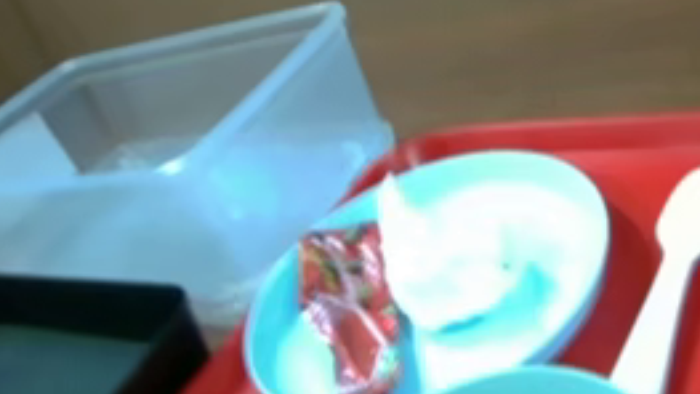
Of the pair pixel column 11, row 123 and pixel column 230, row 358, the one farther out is pixel column 11, row 123.
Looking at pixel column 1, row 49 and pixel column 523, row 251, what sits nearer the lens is pixel column 523, row 251.
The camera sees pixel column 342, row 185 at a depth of 538 mm.
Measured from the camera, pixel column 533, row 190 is 445 mm away.
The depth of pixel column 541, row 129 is 487 mm.
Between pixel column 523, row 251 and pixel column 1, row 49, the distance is 810 mm.
